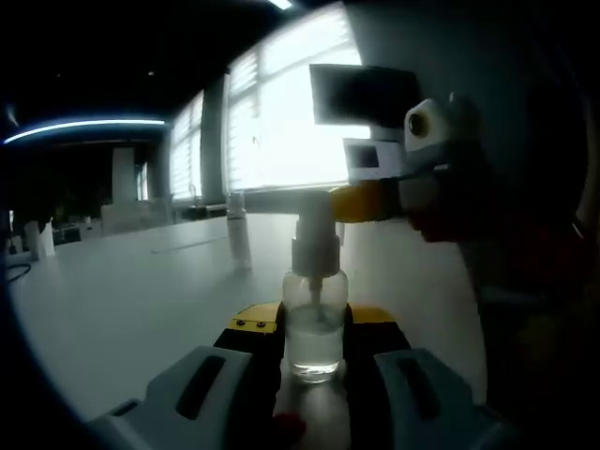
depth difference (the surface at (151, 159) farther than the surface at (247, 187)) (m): 2.00
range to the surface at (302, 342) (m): 0.09
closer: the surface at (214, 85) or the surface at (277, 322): surface at (277, 322)
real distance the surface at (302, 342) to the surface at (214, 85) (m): 3.14
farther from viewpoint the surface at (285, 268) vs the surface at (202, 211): surface at (202, 211)
